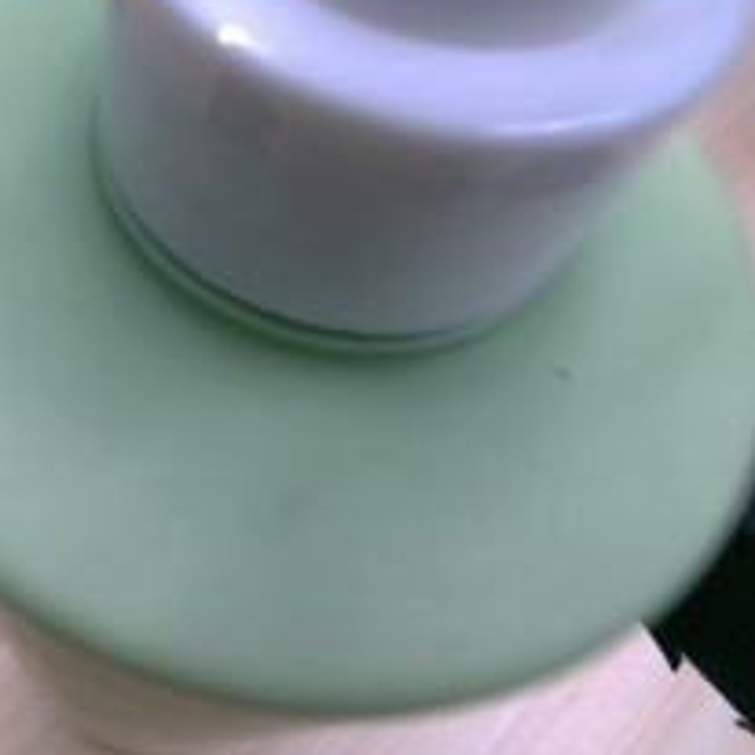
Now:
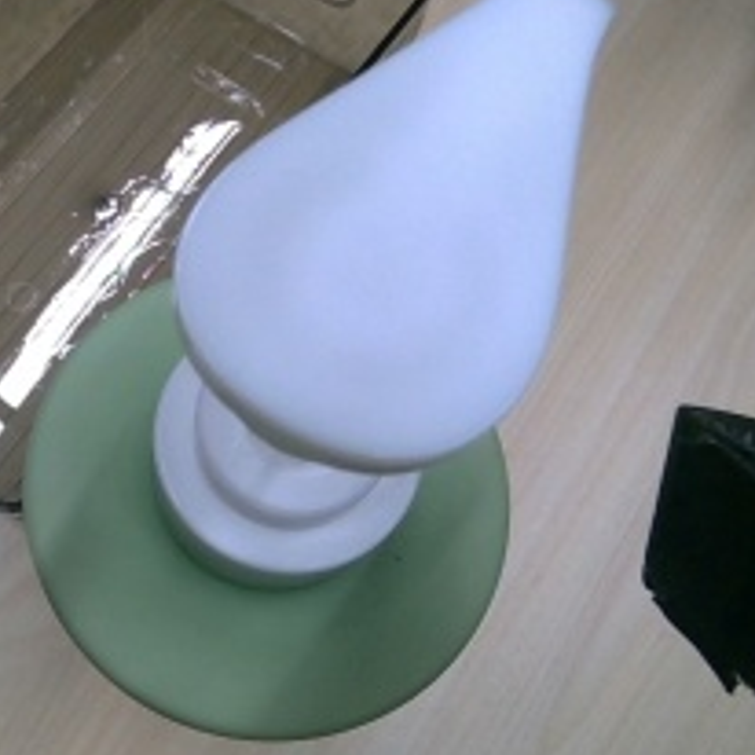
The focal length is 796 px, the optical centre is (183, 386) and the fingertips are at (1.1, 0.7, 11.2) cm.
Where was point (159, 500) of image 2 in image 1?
[98, 162]
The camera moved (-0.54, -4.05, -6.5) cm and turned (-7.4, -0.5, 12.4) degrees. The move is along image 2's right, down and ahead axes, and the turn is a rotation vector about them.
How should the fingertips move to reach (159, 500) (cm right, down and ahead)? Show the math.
In image 1: (98, 162)
Lens distortion: small
Corrected for the turn = (98, 162) rotated by (7.4, 0.5, -12.4) degrees = (42, 72)
Parallax in y = 72 - 500 = -428 px
Pixels from centre = 72 - 386 = -314 px
Depth = (focal length × move down - pixels from centre × move ahead) / parallax = (796 × (-4.05) - (-314) × (-6.5)) / (-428) = (-3223.8 - 2041) / (-428) = -5264.8 / (-428) = 12.3 cm
Right of the camera = (x - centre x) × depth / focal length = (159 - 183) × 12.3 / 796 = -0.4 cm
Down from the camera = (y - centre y) × depth / focal length = (500 - 386) × 12.3 / 796 = 1.8 cm
From the fingertips = (right, down, depth) - fingertips = (-0.4, 1.8, 12.3) - (1.1, 0.7, 11.2) = (-1.5, 1.1, 1.1) cm
Between the fingers? maybe
